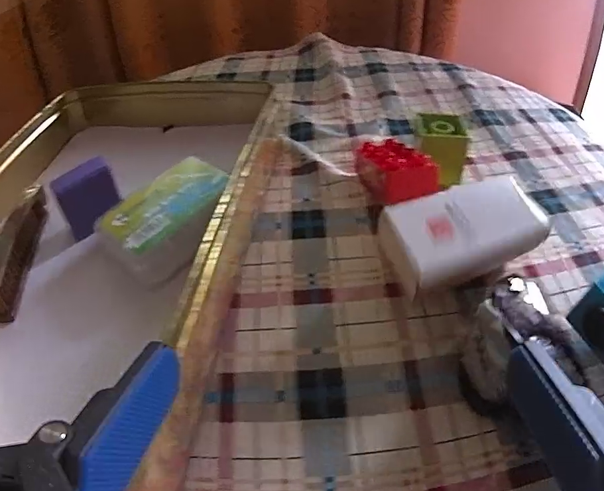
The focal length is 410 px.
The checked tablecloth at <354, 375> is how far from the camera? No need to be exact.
174 mm
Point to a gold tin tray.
<221, 229>
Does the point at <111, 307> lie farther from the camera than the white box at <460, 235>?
Yes
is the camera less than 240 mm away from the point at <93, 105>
No
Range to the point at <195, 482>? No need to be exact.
142 mm
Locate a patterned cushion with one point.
I'd need a view that shows the patterned cushion, and this one doesn't.
